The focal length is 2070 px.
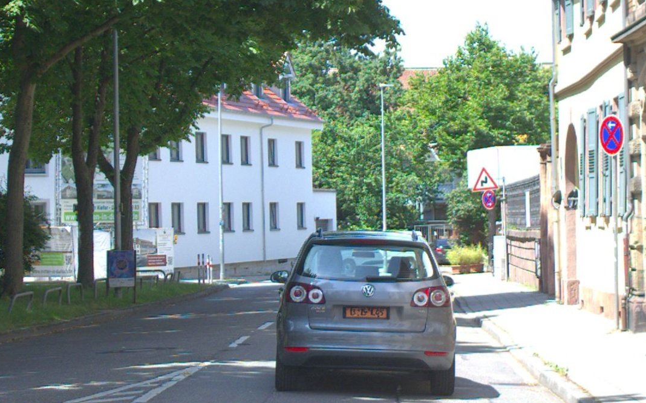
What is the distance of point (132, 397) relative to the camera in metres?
19.5

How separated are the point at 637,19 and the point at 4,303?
15242 mm

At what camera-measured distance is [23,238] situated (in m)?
45.7

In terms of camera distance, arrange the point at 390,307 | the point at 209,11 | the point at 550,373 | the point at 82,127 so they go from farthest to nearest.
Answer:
the point at 82,127 > the point at 209,11 > the point at 550,373 > the point at 390,307

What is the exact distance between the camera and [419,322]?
19.1 m

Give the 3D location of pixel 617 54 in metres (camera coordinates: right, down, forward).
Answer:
(5.11, -2.53, 36.33)

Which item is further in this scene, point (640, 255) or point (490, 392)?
point (640, 255)

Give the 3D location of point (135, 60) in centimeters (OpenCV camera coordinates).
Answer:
(-445, -331, 4903)

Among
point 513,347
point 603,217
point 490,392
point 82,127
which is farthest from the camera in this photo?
point 82,127

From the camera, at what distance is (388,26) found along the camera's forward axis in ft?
144

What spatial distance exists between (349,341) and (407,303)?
25.4 inches

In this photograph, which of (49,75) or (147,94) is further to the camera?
(147,94)

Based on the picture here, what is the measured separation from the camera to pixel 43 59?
147 ft

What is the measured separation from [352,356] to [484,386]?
4.00m

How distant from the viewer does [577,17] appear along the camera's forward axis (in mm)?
42722

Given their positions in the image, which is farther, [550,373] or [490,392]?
[550,373]

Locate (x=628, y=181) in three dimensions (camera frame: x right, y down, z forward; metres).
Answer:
(4.92, -0.32, 33.68)

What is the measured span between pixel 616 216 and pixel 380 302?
58.1 feet

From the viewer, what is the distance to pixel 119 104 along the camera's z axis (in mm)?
54131

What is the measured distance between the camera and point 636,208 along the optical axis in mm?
33451

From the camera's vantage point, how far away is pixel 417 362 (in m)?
19.1

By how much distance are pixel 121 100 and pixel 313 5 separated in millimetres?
11979

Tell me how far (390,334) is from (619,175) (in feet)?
58.5
